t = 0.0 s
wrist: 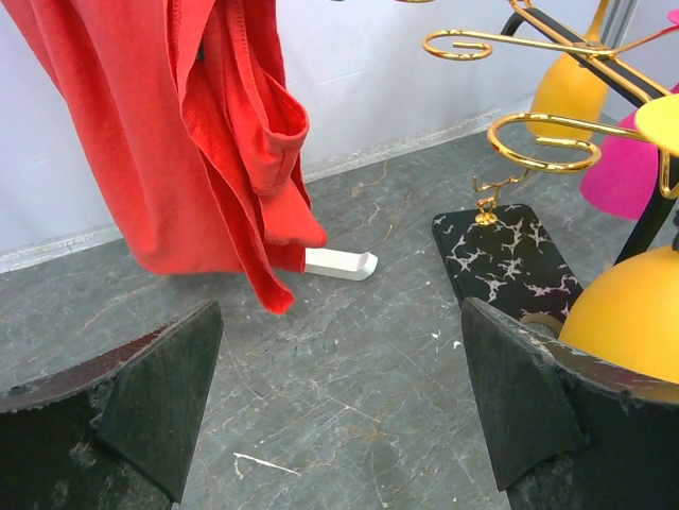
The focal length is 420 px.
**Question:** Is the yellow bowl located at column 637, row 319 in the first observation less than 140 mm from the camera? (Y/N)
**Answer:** N

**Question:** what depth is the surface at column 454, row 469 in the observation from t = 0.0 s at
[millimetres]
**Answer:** It's 372 mm away.

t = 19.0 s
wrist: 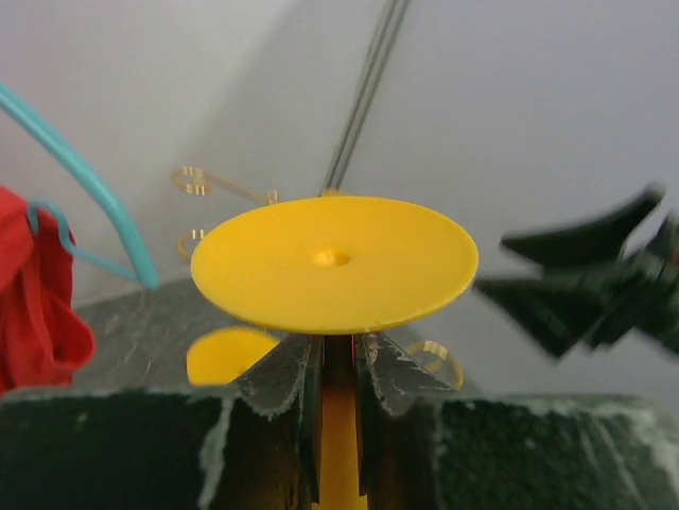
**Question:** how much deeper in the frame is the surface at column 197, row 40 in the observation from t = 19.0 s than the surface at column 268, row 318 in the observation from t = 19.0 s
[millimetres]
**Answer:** Around 455 mm, I think.

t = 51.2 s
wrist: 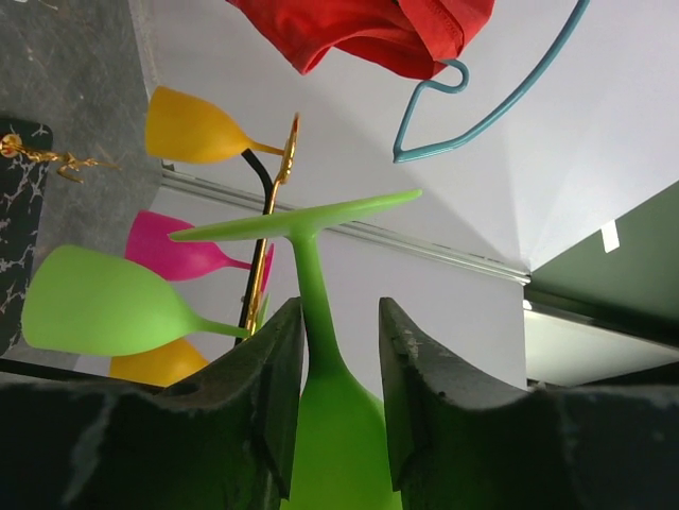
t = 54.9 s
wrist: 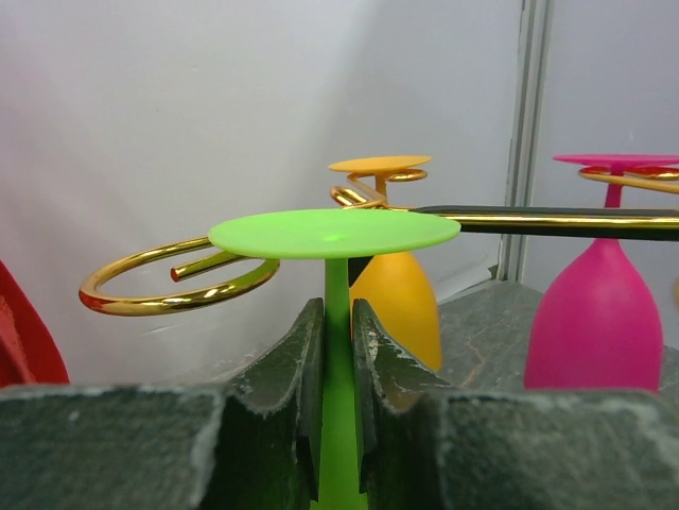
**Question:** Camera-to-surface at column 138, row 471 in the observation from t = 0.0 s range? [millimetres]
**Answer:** Maybe 89 mm.

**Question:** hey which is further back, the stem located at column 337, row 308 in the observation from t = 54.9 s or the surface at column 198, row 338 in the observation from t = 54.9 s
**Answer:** The surface at column 198, row 338 in the observation from t = 54.9 s is farther.

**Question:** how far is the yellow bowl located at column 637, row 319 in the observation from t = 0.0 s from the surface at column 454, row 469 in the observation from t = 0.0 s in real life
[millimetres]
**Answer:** I get 249 mm.

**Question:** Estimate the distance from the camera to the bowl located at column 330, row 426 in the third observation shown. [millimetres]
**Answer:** Around 122 mm.

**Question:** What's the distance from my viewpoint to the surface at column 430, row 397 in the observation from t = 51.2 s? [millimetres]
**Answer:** 66 mm, roughly.

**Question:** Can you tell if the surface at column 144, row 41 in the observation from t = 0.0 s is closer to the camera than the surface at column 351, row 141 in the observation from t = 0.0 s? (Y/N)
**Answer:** Y

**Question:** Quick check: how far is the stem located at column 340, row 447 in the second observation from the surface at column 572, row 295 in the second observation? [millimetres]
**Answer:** I'd say 229 mm.

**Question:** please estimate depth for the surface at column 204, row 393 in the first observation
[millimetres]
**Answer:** Somewhere near 130 mm.

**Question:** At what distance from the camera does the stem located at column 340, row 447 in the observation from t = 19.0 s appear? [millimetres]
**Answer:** Close to 108 mm.

